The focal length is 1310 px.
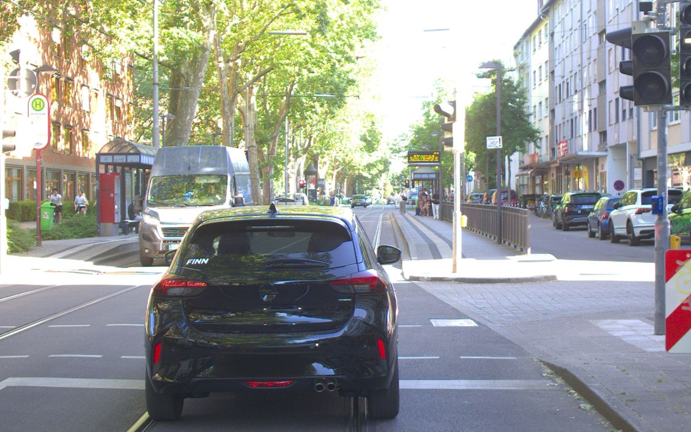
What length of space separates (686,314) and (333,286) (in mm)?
2884

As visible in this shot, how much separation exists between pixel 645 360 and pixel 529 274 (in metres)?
11.0

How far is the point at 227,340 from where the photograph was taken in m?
8.15

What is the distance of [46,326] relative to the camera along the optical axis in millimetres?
15548

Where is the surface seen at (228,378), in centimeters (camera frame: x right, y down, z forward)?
(-72, 99, 811)

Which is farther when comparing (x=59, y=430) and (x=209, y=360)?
(x=59, y=430)

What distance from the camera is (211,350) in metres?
8.12

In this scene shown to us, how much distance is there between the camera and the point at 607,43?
75392 millimetres

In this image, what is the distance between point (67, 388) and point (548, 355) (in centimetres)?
461

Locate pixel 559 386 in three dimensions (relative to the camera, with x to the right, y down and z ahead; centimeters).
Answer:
(171, 135, 1049)

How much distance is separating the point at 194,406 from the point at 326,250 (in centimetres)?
129

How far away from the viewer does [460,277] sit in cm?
2224

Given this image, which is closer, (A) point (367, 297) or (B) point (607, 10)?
(A) point (367, 297)

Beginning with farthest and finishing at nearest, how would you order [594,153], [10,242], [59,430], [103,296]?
[594,153] → [10,242] → [103,296] → [59,430]

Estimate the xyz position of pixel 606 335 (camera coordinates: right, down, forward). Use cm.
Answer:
(279, 127, 1405)

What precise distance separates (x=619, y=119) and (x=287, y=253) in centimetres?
6492

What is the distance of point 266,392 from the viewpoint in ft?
26.3

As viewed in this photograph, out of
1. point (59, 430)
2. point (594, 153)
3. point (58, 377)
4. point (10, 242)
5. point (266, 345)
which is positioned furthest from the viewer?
point (594, 153)

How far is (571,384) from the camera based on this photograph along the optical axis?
10524mm

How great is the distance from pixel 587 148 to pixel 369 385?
221ft

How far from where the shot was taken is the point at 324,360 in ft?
26.7

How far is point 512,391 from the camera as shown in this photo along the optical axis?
1026cm
